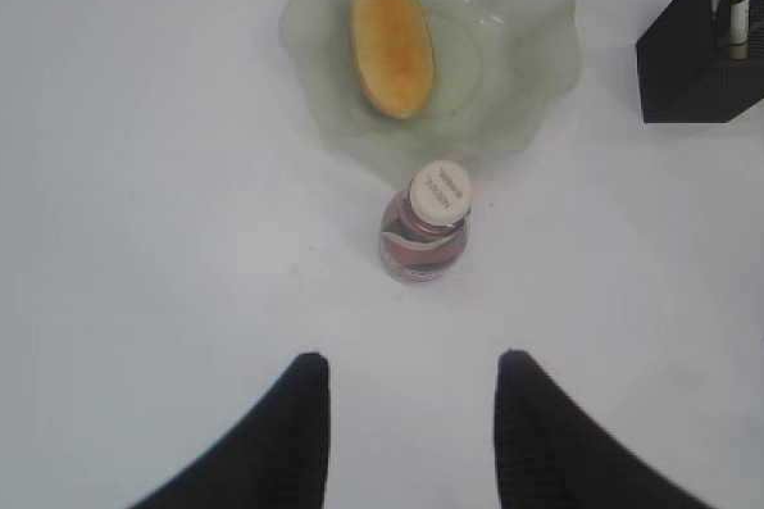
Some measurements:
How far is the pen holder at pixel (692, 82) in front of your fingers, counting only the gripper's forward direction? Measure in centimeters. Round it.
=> 35 centimeters.
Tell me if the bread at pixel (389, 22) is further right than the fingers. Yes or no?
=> No.
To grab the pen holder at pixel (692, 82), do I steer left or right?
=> Right.
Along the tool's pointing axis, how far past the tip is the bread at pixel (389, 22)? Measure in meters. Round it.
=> 0.37 meters.
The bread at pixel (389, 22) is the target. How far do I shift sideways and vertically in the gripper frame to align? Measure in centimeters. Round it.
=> Left: 1 centimeter and up: 5 centimeters.
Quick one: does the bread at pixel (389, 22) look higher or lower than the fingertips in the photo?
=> In the photo, the bread at pixel (389, 22) appears higher than the fingertips.
